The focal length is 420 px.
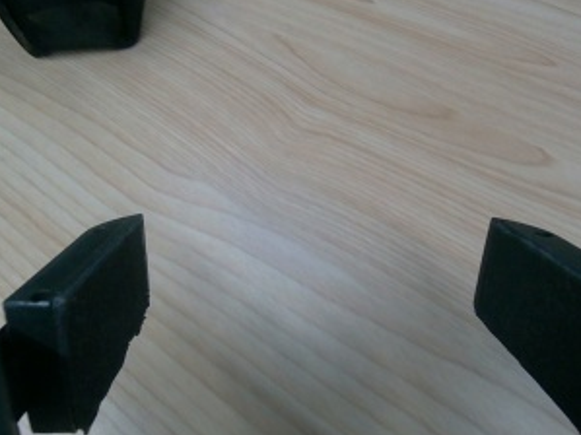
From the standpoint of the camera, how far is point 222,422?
117 mm

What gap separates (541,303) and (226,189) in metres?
0.113

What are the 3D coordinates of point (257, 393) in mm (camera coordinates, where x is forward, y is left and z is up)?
(122, 10, -51)

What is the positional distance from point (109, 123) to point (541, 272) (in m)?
0.171

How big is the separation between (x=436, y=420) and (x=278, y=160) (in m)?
0.106

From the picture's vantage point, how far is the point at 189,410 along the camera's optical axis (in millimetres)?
118

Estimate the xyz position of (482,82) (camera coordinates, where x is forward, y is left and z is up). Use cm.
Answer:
(20.1, -8.9, 6.3)

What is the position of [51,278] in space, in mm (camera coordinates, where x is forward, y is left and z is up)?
(65, 38, -10)

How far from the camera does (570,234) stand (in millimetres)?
154

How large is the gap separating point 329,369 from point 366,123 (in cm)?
10.6

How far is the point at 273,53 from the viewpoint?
211 mm

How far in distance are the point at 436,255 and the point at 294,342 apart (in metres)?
0.058

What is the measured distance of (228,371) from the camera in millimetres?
125

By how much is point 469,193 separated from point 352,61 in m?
0.089

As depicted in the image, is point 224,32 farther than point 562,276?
Yes

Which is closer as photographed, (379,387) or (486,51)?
(379,387)

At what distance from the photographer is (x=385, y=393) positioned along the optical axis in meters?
0.122

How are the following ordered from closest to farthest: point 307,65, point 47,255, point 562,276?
point 562,276, point 47,255, point 307,65

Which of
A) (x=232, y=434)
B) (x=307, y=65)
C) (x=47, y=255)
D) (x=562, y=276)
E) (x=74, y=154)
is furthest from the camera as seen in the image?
(x=307, y=65)

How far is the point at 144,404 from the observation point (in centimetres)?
11.9

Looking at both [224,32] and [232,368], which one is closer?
[232,368]

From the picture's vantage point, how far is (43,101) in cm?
19.0

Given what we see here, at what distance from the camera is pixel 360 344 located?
0.427 feet
